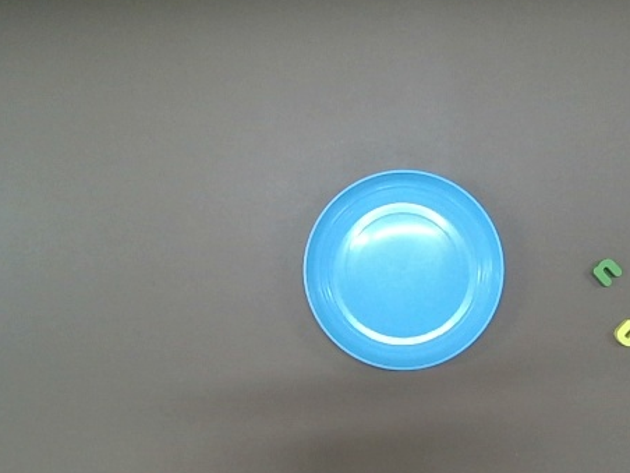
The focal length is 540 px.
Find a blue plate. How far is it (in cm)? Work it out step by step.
Pixel: (403, 263)
Endpoints: (333, 340), (474, 199)
Span in the image = sqrt((474 - 333)^2 + (340 - 199)^2) = 199 px
Real span: about 19.7 cm
Depth = focal length * real span / span in the image = 540 * 19.7 / 199 = 53.5 cm
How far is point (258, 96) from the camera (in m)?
0.546
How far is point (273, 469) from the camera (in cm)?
57.2
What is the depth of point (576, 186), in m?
0.549
